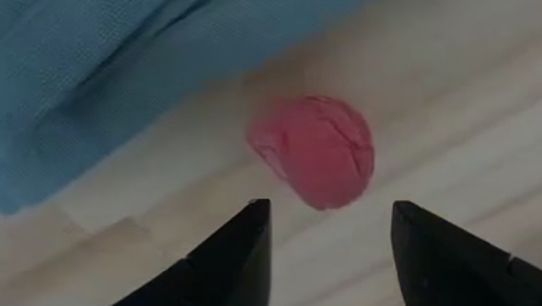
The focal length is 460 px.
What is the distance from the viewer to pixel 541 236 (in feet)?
0.538

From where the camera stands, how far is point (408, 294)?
0.095 m

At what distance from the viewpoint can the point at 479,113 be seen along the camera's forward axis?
0.417 ft

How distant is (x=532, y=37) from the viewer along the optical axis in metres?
0.116

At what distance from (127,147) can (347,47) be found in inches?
2.31

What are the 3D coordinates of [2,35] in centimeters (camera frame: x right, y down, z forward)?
(-4.5, -1.9, 7.7)

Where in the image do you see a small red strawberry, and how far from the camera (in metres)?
[313,151], 0.098 metres

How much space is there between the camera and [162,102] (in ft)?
0.312

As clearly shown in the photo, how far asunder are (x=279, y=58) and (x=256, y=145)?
0.88 inches

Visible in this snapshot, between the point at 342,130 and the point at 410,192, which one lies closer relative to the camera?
the point at 342,130

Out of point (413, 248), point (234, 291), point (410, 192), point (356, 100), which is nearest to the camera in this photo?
point (234, 291)

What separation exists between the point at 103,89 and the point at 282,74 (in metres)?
0.041

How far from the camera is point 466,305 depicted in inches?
2.75

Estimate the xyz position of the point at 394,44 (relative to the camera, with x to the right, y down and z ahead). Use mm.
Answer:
(30, -27, 110)

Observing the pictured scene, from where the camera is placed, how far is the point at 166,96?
9.5 centimetres

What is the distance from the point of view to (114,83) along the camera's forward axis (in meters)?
0.090

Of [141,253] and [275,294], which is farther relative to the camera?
[275,294]

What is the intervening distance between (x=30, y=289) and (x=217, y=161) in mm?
67
